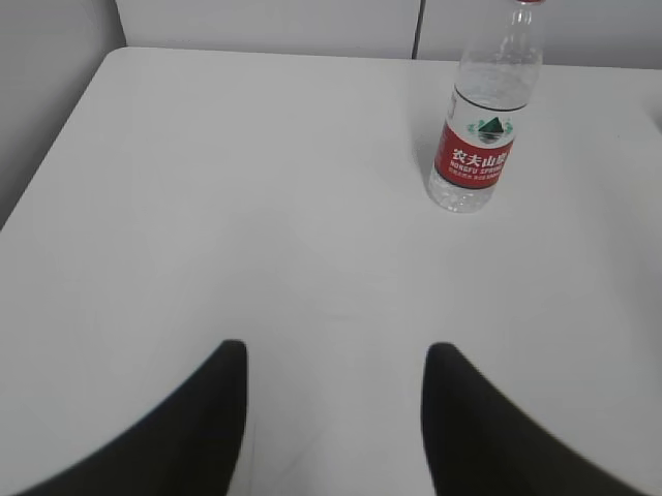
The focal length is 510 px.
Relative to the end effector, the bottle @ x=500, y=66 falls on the right.
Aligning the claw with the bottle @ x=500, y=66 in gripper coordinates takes 5 inches right and 2 inches up.
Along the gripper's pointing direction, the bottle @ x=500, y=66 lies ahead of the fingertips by 12 inches.
